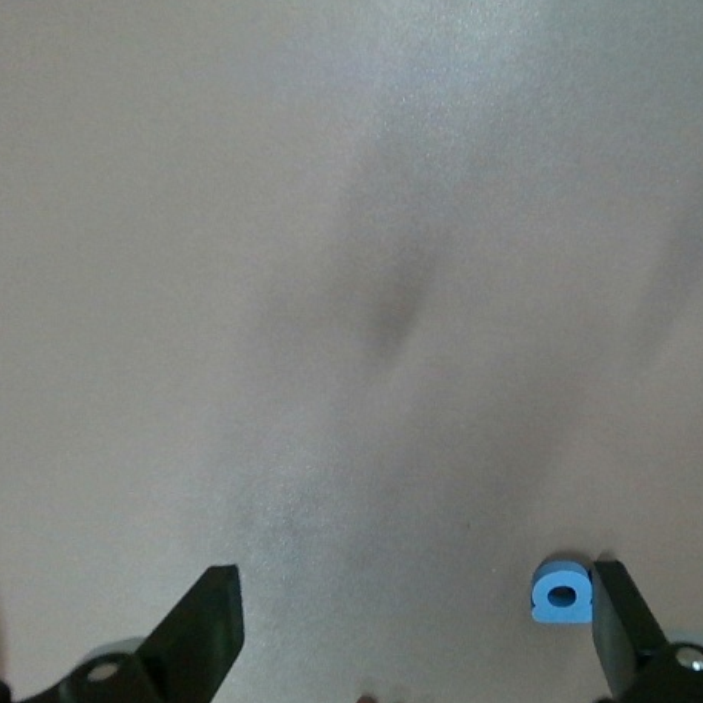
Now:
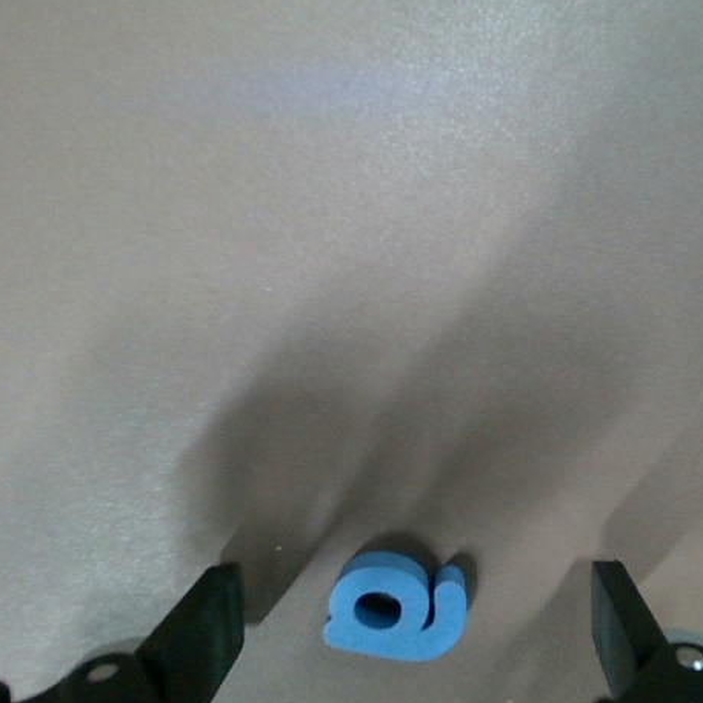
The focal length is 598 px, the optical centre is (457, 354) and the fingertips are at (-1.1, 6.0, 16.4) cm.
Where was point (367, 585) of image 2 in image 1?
[553, 582]
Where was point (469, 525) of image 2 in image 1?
[606, 536]
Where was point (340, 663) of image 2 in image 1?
[544, 631]
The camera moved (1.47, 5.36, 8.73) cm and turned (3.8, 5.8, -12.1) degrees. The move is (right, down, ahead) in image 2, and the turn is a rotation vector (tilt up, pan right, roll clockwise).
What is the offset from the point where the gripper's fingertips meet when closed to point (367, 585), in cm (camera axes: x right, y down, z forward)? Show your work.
In image 1: (553, 582)
Lens distortion: small
Without the rotation = (553, 582) rotated by (-3.8, -5.8, 12.1) degrees = (439, 636)
Shift in x = 439 − 367 = 72 px
Pixels from centre = 439 − 457 = -18 px
Depth = (focal length × move right − pixels from centre × move ahead) / shift = (598 × 1.47 − (-18) × 8.73) / 72 = (879.06 − (-157.14)) / 72 = 1036.2 / 72 = 14.4 cm
Right of the camera = (x − centre x) × depth / focal length = (367 − 457) × 14.4 / 598 = -2.2 cm
Down from the camera = (y − centre y) × depth / focal length = (585 − 354) × 14.4 / 598 = 5.6 cm
Offset = (right, down, depth) − fingertips = (-2.2, 5.6, 14.4) − (-1.1, 6.0, 16.4) = (-1.1, -0.4, -2.0) cm
Is that point where the fingertips would close? yes
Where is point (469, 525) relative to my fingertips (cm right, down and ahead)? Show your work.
In image 1: (606, 536)
Lens distortion: small
Without the rotation = (606, 536) rotated by (-3.8, -5.8, 12.1) degrees = (501, 598)
Shift in y = 598 − 525 = 73 px
Pixels from centre = 598 − 354 = 244 px
Depth = (focal length × move down − pixels from centre × move ahead) / shift = (598 × 5.36 − 244 × 8.73) / 73 = (3205.28 − 2130.12) / 73 = 1075.16 / 73 = 14.7 cm
Right of the camera = (x − centre x) × depth / focal length = (469 − 457) × 14.7 / 598 = 0.3 cm
Down from the camera = (y − centre y) × depth / focal length = (525 − 354) × 14.7 / 598 = 4.2 cm
Offset = (right, down, depth) − fingertips = (0.3, 4.2, 14.7) − (-1.1, 6.0, 16.4) = (1.4, -1.8, -1.7) cm
Is that point where the fingertips would close? no
